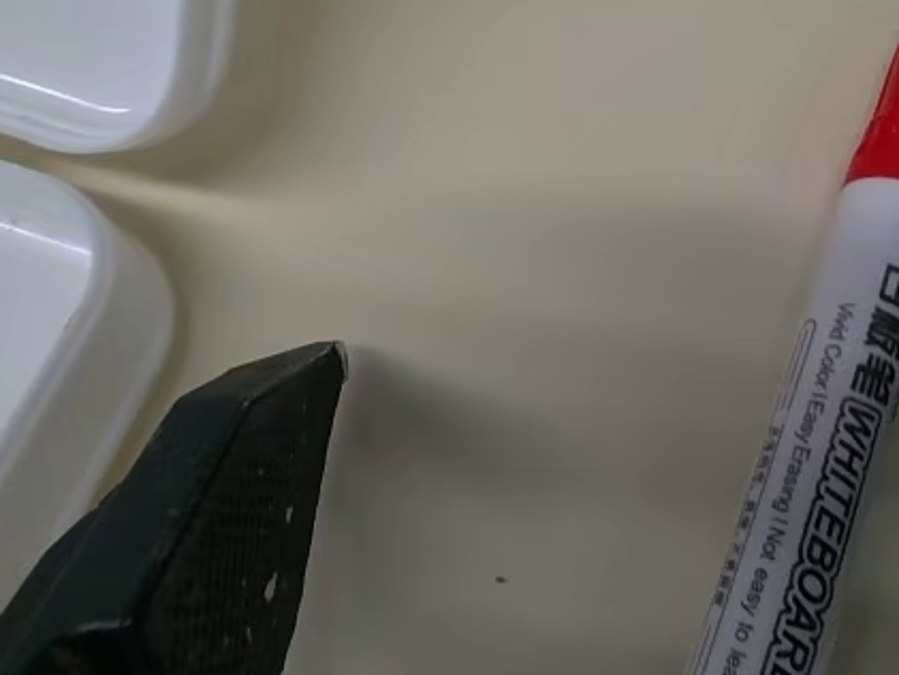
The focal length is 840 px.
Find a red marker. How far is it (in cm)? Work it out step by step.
Position in the image: (756, 669)
Endpoints: (785, 386), (891, 419)
Apparent span = √((891 − 785)² + (419 − 386)²) = 111 px
Actual span ≈ 1.2 cm
Distance from the camera = focal length × actual span ÷ apparent span = 840 × 1.2 ÷ 111 = 9.1 cm
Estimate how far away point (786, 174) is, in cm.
11.0
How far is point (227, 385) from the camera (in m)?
0.080
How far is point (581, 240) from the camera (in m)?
0.111
